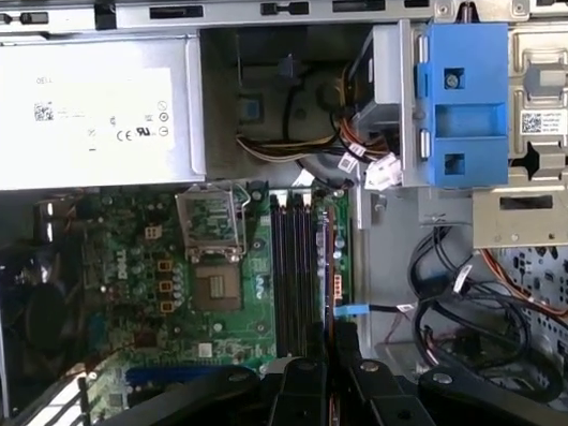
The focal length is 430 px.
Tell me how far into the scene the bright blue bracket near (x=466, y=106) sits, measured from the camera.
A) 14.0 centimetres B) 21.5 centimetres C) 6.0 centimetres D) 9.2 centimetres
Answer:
B
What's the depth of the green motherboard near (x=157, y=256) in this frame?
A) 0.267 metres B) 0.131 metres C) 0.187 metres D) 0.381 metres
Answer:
D
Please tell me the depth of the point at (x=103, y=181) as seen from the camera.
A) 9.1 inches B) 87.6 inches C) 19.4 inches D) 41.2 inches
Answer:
A
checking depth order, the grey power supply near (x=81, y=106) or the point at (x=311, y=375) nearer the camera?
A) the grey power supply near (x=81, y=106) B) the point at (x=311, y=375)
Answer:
B
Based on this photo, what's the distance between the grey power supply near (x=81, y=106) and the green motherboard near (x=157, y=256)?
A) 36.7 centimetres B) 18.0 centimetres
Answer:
B
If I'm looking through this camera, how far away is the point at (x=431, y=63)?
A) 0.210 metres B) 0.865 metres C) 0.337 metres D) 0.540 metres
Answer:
A
